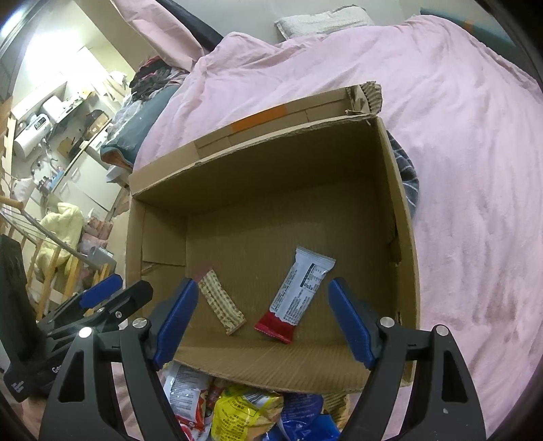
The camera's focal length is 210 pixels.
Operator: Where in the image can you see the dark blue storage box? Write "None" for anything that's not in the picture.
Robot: None
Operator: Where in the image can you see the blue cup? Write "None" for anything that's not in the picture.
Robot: None
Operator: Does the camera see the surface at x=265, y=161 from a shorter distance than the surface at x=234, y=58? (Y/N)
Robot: Y
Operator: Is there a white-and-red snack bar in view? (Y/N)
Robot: Y
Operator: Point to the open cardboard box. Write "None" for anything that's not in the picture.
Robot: x=258, y=159
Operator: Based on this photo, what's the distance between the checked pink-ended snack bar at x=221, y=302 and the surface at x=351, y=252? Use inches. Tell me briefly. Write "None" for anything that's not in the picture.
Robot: 6.5 inches or so.
